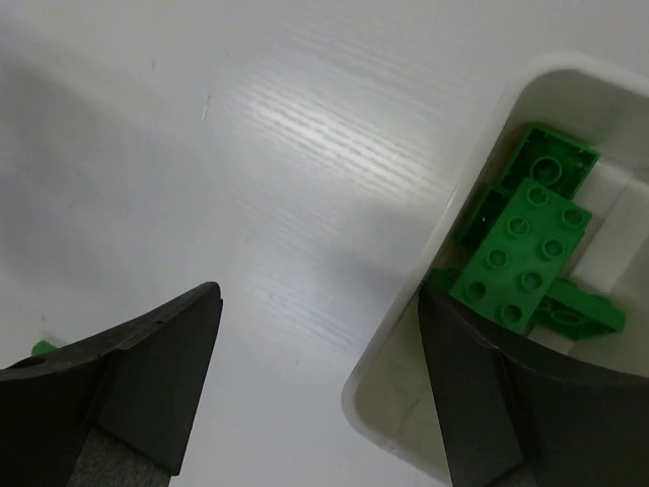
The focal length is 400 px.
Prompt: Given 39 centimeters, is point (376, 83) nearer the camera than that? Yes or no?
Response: Yes

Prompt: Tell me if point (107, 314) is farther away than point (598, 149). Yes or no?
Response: Yes

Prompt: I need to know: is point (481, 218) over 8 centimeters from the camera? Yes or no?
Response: Yes

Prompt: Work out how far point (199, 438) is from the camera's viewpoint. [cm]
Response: 28.7 centimeters

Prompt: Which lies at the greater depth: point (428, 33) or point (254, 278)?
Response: Point (254, 278)

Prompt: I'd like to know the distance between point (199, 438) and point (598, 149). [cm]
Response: 30.5 centimeters

